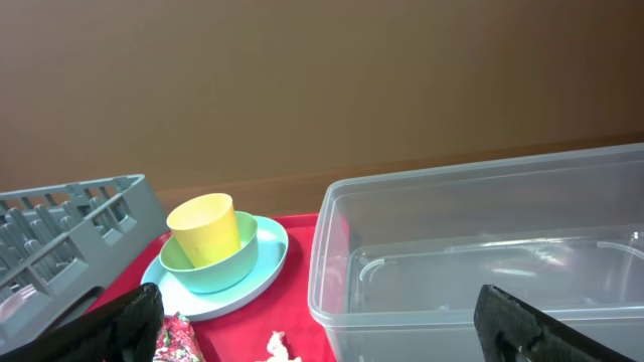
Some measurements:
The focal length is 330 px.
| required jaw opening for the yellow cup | 6.6 cm |
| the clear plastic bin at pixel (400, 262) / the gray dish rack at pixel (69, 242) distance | 37.6 cm |
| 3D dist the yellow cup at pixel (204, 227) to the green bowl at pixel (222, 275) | 5.7 cm |
